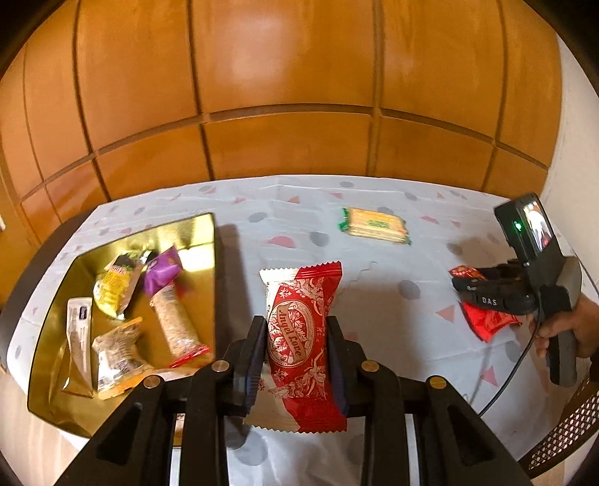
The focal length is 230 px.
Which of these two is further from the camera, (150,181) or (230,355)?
(150,181)

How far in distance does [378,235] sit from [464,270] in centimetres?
13.5

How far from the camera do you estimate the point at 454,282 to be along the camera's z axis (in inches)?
9.65

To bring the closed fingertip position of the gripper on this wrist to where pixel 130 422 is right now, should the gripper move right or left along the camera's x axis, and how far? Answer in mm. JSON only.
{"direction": "left", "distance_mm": 49}

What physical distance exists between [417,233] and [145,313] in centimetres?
40.3

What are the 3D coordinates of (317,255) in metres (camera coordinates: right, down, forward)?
(0.029, -0.008, 0.291)

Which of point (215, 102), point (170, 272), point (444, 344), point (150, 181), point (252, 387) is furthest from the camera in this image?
point (150, 181)

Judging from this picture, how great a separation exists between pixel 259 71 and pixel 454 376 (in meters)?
0.57

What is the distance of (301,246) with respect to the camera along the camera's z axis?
303mm

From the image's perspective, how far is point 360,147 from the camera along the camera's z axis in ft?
1.50

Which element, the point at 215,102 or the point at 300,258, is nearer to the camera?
the point at 300,258

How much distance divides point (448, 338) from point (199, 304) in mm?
277

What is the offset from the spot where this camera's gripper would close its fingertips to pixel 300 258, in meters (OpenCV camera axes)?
(0.008, -0.039, 0.156)

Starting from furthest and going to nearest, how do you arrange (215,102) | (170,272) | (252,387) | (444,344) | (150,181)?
(150,181)
(215,102)
(170,272)
(444,344)
(252,387)

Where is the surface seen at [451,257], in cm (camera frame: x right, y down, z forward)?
(23.5, -0.5, 28.7)

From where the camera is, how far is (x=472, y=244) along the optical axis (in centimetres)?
31.0

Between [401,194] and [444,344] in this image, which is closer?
[444,344]

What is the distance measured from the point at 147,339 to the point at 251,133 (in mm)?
437

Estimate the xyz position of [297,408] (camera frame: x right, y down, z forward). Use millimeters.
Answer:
(1, 61, 82)

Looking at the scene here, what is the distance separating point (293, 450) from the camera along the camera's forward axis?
0.13 m

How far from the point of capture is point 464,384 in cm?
15.3

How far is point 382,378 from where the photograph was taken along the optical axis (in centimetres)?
6.5

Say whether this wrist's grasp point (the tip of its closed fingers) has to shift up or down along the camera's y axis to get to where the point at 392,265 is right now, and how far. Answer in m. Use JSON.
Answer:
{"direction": "up", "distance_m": 0.029}

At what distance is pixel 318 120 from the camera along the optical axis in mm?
419

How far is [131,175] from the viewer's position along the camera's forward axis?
1.597 feet

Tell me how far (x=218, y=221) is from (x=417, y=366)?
1.109 ft

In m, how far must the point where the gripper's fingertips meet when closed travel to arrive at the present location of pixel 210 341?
0.12
